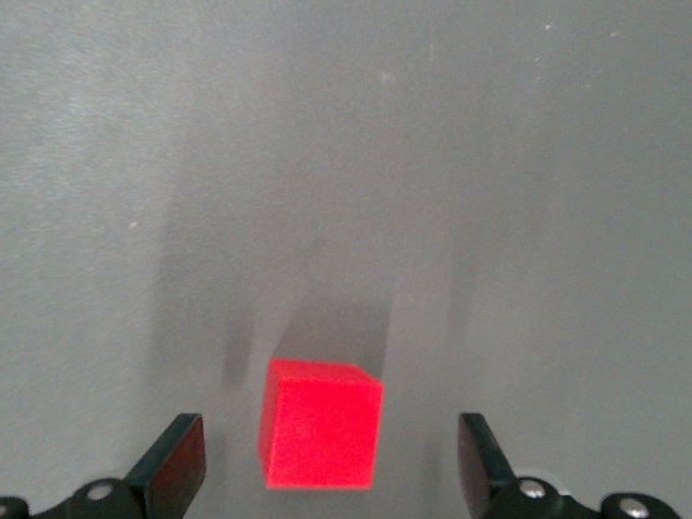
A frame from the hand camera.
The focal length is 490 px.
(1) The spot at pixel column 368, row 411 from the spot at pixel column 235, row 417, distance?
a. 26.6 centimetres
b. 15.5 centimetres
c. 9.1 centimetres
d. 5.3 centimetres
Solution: d
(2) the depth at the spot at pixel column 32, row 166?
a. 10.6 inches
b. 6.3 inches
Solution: b
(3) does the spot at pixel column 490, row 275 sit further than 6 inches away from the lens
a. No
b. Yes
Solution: b
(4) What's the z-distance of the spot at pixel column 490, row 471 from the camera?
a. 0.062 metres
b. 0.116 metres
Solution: b
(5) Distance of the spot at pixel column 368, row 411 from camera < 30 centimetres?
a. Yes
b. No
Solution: a
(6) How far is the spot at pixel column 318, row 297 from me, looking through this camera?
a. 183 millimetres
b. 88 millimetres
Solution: a
